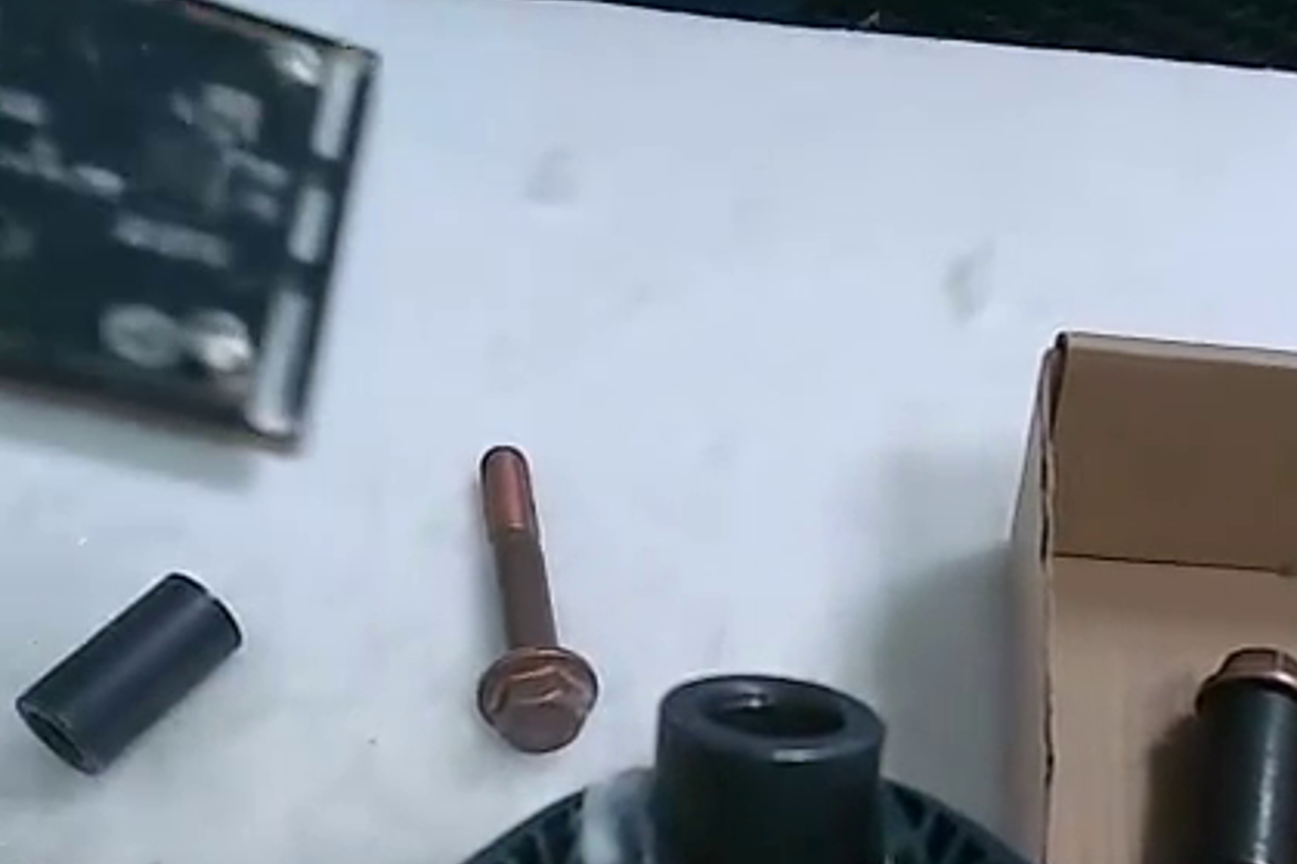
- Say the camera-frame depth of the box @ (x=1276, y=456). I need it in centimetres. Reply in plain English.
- Depth: 24.6 cm.
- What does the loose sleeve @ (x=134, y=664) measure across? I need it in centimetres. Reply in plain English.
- Around 1.8 cm, I'd say.
